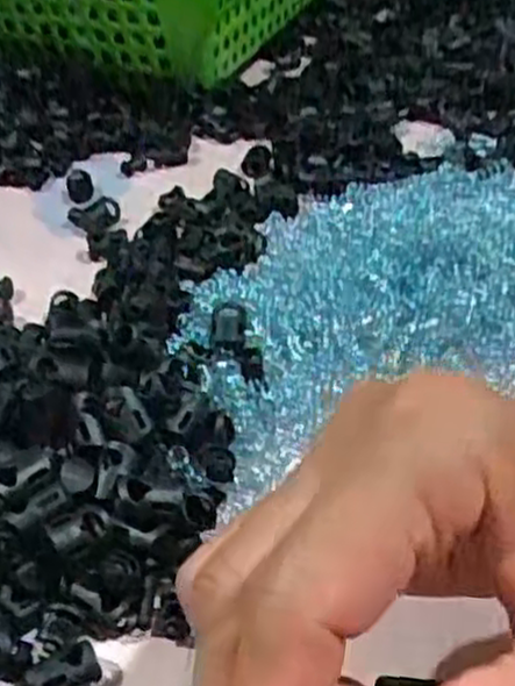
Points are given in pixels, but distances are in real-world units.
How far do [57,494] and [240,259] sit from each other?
0.168 meters

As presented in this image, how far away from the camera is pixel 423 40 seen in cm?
57.5

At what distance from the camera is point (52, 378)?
0.948ft

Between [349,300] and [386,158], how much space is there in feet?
0.458

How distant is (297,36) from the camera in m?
0.619

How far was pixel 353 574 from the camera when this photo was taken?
0.150 metres

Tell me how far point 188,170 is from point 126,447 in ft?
0.805

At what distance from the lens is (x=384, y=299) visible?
0.346m

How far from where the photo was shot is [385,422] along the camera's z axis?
0.167 meters

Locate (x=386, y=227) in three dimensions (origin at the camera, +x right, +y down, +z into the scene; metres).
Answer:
(0.054, -0.047, 0.379)

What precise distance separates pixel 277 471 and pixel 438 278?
0.353 feet

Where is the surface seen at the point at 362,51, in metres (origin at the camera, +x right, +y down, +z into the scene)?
(0.062, -0.171, 0.558)

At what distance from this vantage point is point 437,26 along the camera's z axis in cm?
58.6

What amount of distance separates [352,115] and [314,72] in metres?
0.057

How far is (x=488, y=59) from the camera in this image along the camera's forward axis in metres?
0.538

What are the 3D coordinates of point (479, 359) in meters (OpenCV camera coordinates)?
(0.083, 0.008, 0.332)

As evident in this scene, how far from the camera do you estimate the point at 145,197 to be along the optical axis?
47.4 centimetres

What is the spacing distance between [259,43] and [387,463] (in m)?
0.467
